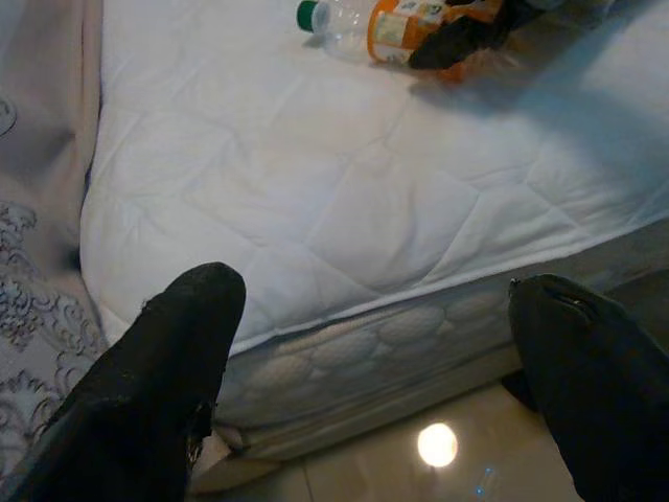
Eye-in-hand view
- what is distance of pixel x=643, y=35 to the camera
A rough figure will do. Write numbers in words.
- three hundred eighty-four millimetres
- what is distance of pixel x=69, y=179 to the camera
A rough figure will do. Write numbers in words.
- four hundred seventeen millimetres
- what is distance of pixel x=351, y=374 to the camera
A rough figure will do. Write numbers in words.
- four hundred forty-three millimetres
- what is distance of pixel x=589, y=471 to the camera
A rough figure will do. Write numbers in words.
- seventy-one millimetres
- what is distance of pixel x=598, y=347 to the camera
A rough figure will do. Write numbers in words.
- sixty-nine millimetres
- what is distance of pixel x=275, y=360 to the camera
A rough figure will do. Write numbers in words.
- three hundred seventy-six millimetres
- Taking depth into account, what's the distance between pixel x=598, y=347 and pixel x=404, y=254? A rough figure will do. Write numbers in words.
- two hundred eighty-six millimetres
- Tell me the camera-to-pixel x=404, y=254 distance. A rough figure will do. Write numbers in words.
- three hundred fifty-four millimetres
